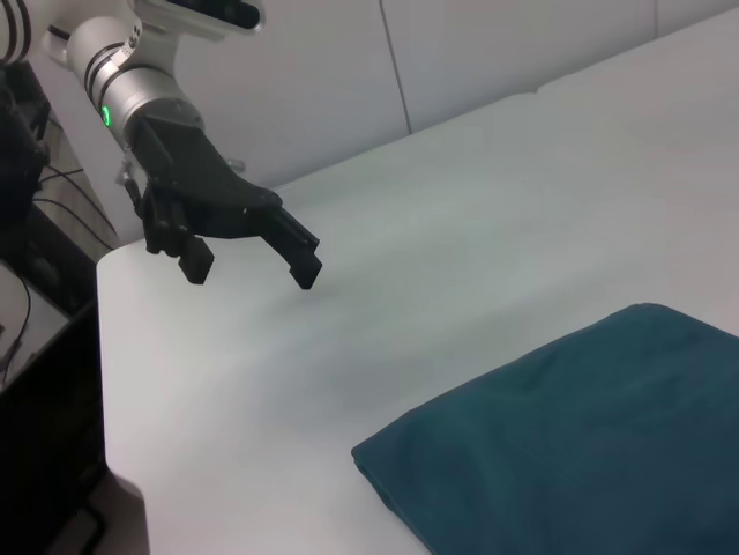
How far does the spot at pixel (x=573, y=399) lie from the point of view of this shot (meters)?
0.44 m
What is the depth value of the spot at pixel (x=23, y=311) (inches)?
66 in
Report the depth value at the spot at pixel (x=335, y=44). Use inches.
33 in
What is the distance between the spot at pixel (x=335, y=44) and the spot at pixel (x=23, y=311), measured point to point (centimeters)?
120 cm
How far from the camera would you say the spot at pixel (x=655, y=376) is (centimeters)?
44 cm
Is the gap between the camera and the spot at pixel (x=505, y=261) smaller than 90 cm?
yes
